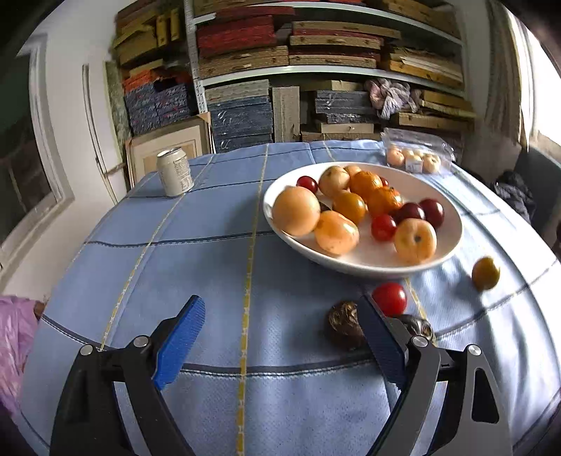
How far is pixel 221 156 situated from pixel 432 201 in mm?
521

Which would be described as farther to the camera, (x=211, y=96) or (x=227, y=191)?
(x=211, y=96)

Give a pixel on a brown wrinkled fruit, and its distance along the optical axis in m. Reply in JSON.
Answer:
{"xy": [345, 324], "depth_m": 0.141}

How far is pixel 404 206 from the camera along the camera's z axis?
211 mm

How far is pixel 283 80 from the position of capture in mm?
1097

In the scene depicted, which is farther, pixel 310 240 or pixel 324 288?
pixel 310 240

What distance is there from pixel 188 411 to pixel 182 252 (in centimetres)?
19.0

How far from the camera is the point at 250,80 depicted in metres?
1.055

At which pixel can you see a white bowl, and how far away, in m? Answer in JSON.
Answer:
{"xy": [354, 270], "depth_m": 0.165}

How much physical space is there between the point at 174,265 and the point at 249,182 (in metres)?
0.224

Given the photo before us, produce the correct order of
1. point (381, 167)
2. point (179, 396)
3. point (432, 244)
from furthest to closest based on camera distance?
point (381, 167), point (432, 244), point (179, 396)

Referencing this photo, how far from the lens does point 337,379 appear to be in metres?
0.128

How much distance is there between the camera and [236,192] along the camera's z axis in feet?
1.208

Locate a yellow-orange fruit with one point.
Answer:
(485, 273)

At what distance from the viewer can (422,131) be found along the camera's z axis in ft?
3.515

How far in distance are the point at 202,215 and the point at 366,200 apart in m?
0.241

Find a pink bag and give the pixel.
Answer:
(14,336)

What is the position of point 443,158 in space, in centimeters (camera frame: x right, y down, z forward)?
(37.4, -18.7, 37.1)

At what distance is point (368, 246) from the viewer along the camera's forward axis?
0.221m

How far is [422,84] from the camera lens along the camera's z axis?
36.12 inches

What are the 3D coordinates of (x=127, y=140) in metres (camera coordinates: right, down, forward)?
(-1.084, -0.689, 1.106)

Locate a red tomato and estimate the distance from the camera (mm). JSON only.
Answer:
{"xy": [390, 299], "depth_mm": 150}
